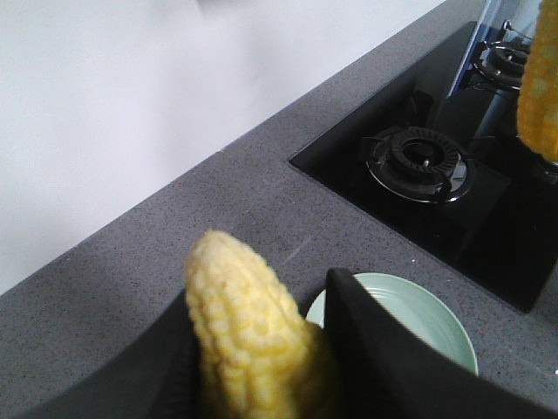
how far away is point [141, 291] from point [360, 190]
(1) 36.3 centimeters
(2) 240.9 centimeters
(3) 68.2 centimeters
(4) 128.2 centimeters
(1)
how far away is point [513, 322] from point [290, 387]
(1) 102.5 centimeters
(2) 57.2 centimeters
(2)
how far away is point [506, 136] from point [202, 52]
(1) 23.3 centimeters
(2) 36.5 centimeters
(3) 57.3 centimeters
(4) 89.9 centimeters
(3)
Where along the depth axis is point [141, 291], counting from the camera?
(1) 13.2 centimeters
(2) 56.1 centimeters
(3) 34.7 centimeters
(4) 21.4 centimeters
(2)
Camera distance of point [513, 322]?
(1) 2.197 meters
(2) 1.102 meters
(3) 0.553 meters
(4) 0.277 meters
(3)
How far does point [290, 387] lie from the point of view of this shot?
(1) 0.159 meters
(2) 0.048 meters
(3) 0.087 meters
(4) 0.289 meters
(3)
